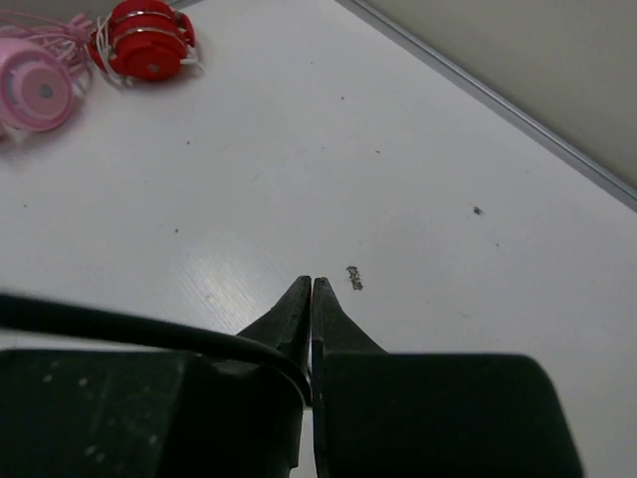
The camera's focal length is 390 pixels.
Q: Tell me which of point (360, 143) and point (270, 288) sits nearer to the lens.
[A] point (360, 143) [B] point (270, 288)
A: B
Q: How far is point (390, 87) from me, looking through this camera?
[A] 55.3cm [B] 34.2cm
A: A
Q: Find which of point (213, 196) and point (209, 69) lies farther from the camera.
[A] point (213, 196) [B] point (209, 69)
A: B
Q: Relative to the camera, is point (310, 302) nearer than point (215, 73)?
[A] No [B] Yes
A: B
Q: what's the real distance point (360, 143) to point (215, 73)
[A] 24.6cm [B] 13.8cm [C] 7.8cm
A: A
